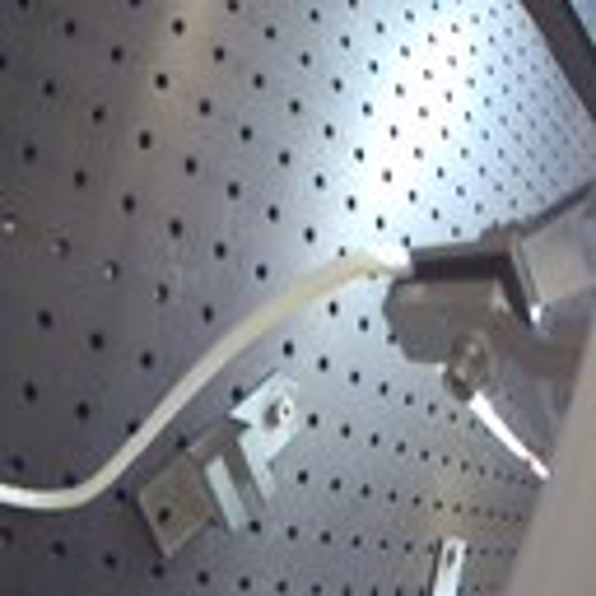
Who is nearer to the camera, the spot at pixel (118, 62) or the spot at pixel (44, 44)? Answer: The closer one is the spot at pixel (44, 44).
Q: distance between the spot at pixel (374, 169) and the spot at pixel (323, 235)? Answer: 5.3 cm
please estimate depth for the spot at pixel (25, 304) Answer: Close to 18.5 cm.
